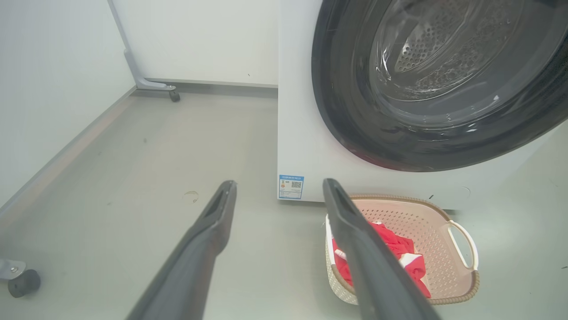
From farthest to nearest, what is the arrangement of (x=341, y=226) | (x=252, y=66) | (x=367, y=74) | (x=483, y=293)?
(x=252, y=66), (x=483, y=293), (x=367, y=74), (x=341, y=226)

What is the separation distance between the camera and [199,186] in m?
0.751

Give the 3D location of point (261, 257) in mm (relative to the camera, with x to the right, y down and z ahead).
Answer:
(-62, 232, 584)

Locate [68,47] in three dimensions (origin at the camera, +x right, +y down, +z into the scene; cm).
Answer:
(-77.4, -44.3, 73.3)

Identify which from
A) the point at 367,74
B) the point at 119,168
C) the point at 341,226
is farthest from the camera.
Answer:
the point at 119,168

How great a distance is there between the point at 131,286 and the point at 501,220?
109.7cm

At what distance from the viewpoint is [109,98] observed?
0.970m

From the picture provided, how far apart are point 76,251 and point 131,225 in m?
0.147

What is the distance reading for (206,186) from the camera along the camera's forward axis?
2.466 feet

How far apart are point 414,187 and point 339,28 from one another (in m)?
0.465

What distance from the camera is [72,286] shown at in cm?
51.9

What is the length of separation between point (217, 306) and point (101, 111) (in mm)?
976

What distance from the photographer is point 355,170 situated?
1.834 ft

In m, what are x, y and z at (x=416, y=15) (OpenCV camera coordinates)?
(0.213, -0.252, 0.342)

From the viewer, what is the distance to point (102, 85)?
0.922 m

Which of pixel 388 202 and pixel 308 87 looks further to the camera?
pixel 388 202

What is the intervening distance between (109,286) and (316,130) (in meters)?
0.630

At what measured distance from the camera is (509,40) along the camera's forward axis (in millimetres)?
338

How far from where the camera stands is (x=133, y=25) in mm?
954

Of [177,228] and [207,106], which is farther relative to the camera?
[207,106]

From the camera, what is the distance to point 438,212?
20.38 inches

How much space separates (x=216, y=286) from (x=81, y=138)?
87.7 centimetres

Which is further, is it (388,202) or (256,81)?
(256,81)
